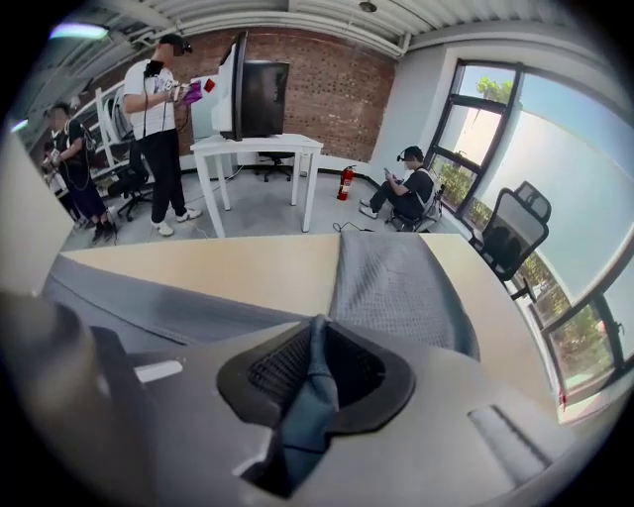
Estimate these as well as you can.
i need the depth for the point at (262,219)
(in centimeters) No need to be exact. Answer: It's about 142 centimeters away.
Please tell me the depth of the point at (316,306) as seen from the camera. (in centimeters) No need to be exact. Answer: Depth: 13 centimeters.
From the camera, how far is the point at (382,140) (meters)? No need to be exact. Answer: The point at (382,140) sits about 2.28 meters away.
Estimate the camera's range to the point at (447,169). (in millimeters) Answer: It's roughly 1561 millimeters from the lens.
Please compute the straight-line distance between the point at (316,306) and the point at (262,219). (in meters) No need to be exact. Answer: About 1.47 meters apart.
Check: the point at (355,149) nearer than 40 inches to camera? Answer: Nope
